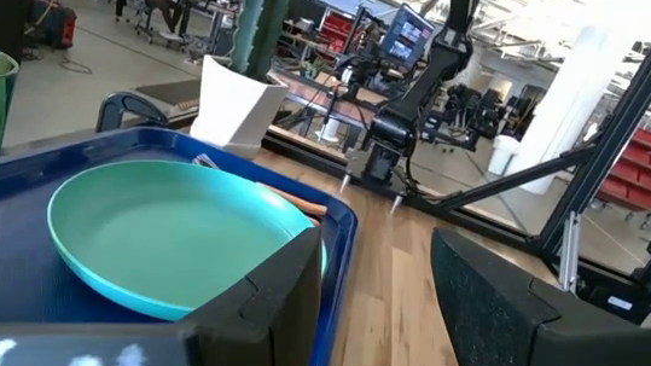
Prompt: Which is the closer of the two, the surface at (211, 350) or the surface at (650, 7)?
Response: The surface at (211, 350) is nearer.

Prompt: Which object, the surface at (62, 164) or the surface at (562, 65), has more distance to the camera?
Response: The surface at (562, 65) is farther.

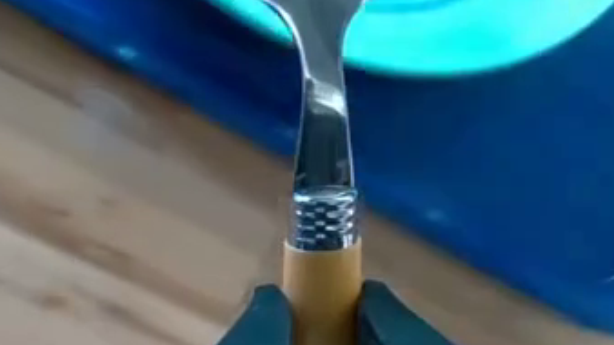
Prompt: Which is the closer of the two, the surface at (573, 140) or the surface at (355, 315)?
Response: The surface at (355, 315) is nearer.

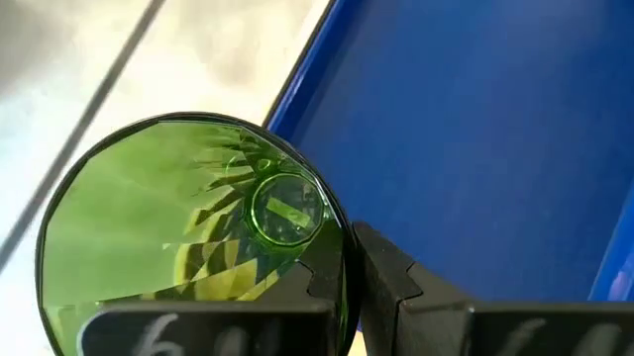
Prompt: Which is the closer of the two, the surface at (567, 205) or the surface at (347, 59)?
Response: The surface at (567, 205) is nearer.

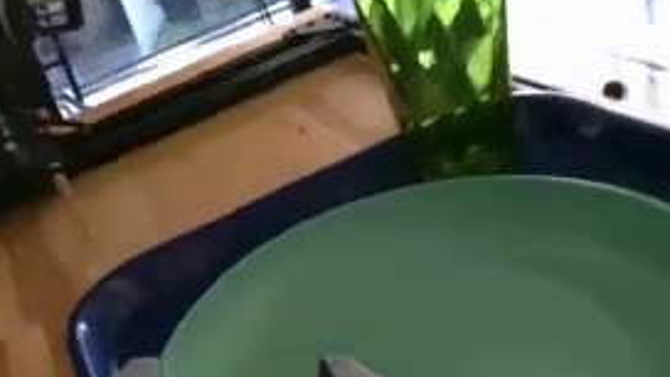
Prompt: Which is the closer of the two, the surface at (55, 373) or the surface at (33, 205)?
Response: The surface at (55, 373) is nearer.

